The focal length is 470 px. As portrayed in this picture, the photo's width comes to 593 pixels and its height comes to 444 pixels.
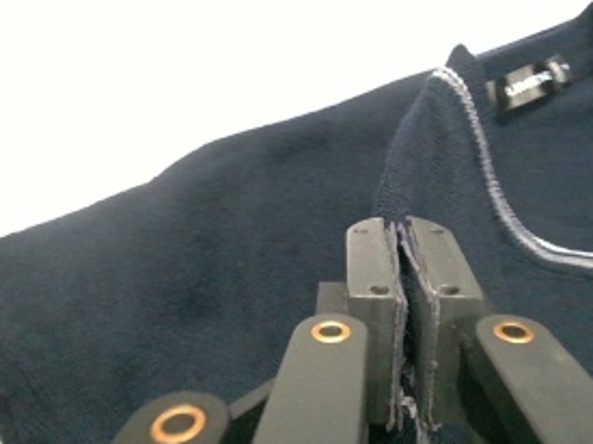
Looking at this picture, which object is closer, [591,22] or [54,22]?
[591,22]

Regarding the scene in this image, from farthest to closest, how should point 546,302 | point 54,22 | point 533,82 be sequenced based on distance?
point 54,22, point 533,82, point 546,302

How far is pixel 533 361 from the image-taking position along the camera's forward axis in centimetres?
6.1

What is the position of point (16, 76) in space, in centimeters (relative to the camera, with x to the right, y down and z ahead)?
(-13.9, -7.3, 25.1)

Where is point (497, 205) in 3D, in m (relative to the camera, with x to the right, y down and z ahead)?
(0.082, -0.007, 0.184)

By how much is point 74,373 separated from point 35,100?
0.163 metres

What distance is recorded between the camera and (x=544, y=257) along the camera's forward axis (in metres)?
0.171

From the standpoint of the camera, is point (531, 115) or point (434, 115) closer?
point (434, 115)

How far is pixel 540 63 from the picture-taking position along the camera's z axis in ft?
0.723

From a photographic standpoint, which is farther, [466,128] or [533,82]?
[533,82]

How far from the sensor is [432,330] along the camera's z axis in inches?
3.07

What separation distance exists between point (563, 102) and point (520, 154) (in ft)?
0.145

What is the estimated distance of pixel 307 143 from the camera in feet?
0.686

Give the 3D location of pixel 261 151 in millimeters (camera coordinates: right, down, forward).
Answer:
(-14, -30, 207)

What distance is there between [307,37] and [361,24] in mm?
39

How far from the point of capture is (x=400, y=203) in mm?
136

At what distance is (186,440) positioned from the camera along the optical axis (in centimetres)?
5.6

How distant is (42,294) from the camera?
14.7cm

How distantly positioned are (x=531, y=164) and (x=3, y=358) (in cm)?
20.7

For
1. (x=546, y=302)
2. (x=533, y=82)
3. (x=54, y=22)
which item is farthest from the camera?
(x=54, y=22)

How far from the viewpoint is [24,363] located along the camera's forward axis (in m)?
0.130

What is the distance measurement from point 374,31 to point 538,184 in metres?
0.152

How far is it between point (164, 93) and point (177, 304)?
0.130 meters
